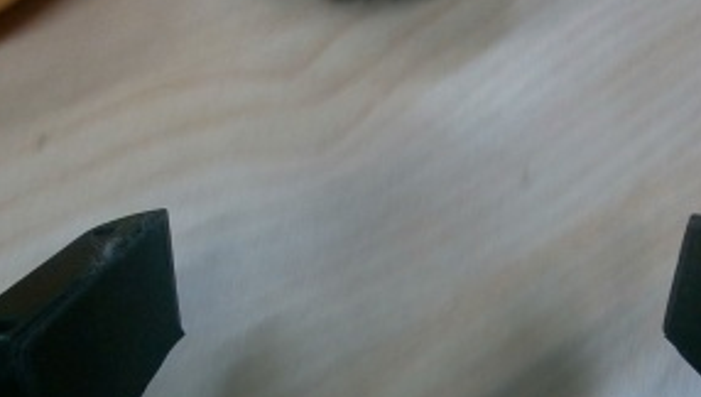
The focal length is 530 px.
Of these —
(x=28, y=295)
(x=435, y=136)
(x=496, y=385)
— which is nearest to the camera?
(x=28, y=295)

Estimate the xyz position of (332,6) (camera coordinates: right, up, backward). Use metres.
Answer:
(-0.005, 0.056, -0.158)

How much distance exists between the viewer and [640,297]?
0.116 meters

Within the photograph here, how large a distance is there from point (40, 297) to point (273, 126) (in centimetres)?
8.3

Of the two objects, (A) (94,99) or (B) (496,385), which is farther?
(A) (94,99)

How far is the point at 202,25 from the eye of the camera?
15.6cm

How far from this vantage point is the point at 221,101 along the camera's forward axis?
0.144 m

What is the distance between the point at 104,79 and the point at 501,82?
10.8 centimetres

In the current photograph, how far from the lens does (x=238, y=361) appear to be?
4.51 inches

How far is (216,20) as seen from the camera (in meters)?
0.157

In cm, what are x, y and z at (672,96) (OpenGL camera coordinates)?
(8.7, 2.7, -14.0)

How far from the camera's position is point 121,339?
7.5 centimetres

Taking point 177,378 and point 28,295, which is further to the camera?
point 177,378

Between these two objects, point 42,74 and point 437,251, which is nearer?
point 437,251

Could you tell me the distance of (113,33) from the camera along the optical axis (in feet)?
0.512

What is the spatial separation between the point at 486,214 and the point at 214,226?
6.5 centimetres

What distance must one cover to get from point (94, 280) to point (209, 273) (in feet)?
0.176

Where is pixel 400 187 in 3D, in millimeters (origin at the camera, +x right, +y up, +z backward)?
(12, 3, -131)

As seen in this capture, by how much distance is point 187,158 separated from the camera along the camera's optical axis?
0.137 m

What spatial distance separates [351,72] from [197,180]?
0.050 m

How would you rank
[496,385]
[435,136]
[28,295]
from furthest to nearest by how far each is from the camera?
[435,136] > [496,385] > [28,295]

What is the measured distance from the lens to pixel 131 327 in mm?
78

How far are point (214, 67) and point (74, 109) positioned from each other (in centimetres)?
3.8
